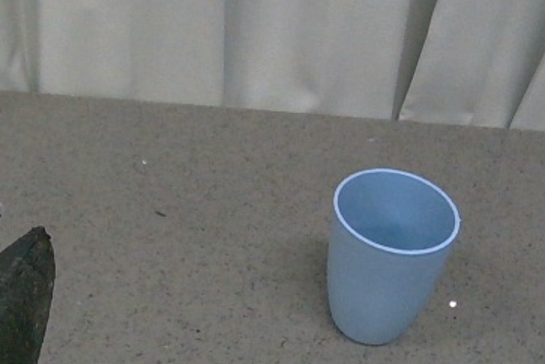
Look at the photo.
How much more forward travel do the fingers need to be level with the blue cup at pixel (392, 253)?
0.184 m
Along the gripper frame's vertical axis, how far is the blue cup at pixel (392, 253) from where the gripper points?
0.155 m down
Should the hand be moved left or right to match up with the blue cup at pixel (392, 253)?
right
